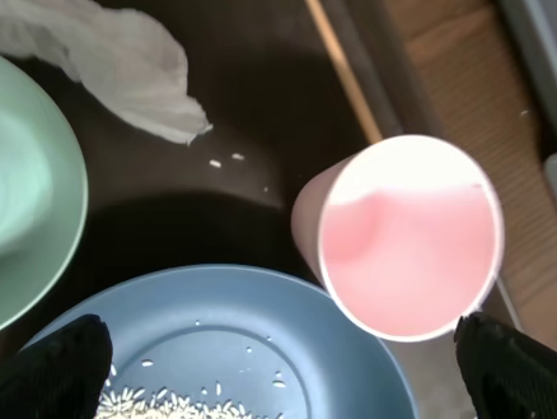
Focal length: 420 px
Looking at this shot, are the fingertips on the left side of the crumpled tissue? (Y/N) N.
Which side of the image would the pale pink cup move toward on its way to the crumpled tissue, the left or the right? Left.
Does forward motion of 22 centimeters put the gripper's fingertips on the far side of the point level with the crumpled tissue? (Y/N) Y.
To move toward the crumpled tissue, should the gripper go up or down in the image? Up.
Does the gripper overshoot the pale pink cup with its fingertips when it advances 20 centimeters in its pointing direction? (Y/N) Y.
